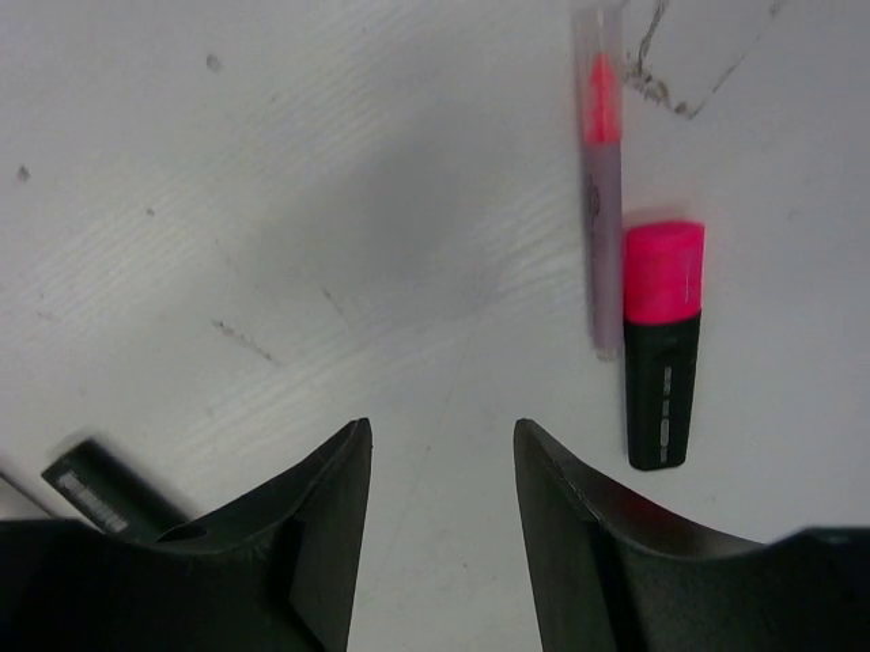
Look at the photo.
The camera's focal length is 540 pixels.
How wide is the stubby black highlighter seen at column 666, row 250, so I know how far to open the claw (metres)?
Around 0.026 meters across.
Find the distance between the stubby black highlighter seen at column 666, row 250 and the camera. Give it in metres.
Approximately 0.182 meters.
